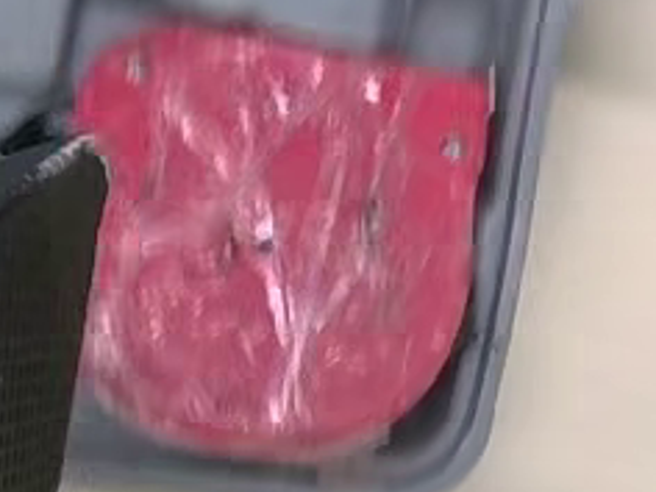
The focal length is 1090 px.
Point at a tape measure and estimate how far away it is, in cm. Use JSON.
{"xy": [273, 276], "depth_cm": 14.9}
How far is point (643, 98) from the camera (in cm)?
18.1
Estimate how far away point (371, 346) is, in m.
0.15
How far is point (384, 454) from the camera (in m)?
0.16
